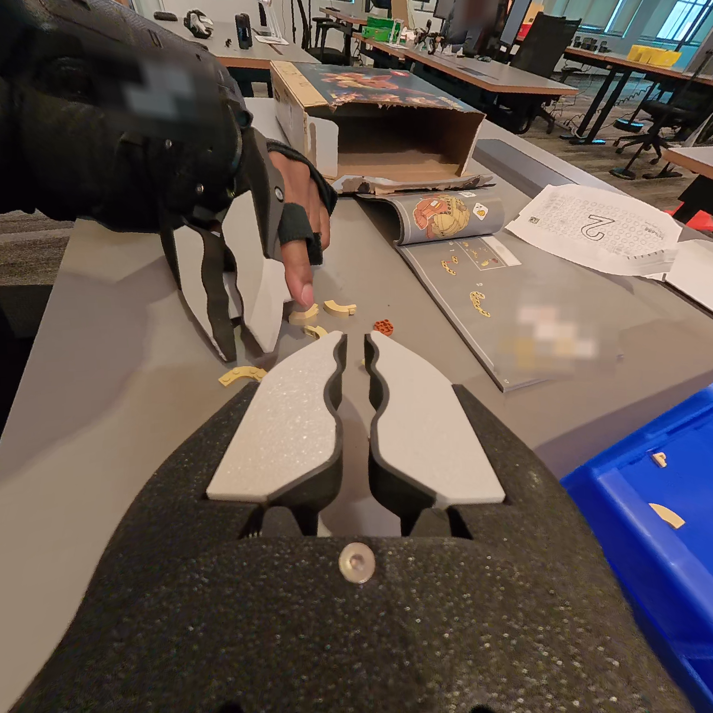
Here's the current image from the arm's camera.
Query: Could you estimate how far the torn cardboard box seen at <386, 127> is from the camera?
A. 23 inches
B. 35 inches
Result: A
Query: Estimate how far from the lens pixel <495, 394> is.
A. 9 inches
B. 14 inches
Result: A
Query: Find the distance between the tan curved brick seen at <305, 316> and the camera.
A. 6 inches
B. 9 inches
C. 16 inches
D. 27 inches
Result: B
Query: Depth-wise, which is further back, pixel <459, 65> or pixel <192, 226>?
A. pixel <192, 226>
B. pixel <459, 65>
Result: B
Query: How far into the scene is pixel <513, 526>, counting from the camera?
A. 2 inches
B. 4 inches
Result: A
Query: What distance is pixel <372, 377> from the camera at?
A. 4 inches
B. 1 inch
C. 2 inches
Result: A
